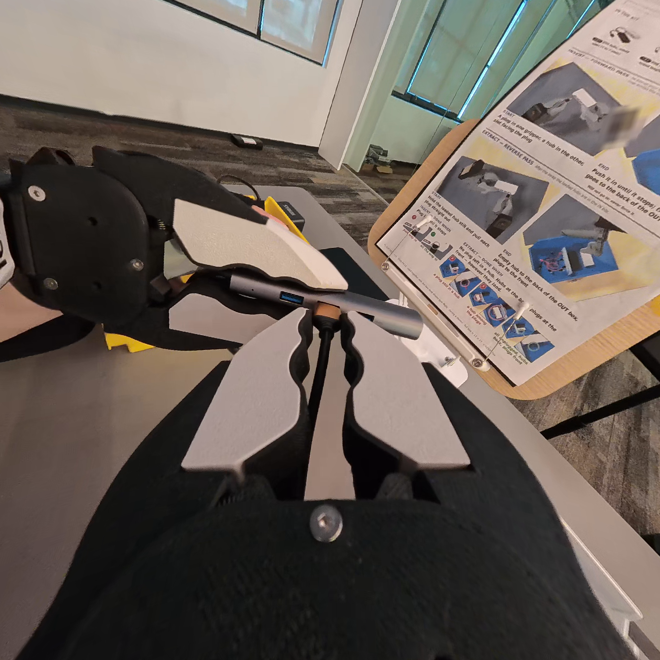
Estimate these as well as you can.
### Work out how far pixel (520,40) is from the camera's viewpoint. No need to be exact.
406 centimetres

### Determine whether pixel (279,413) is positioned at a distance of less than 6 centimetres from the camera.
Nope

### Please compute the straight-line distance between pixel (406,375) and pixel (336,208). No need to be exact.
272 centimetres

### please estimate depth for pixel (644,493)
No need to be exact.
159 centimetres

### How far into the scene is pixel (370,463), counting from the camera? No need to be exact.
7 centimetres

